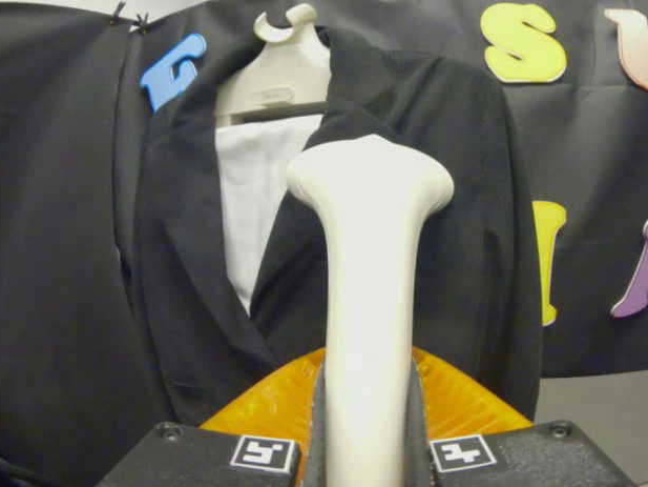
If I'm looking through this camera, how far away is the steamer located at [368, 275] in cm? 12.7
hey which is further back, the surface at [276, 123] or the surface at [186, 11] surface at [186, 11]
Depth to the surface at [252, 406], please. Measure in cm. 9.4
Looking at this photo, what's the depth of the surface at [340, 407] in cm? 10.1
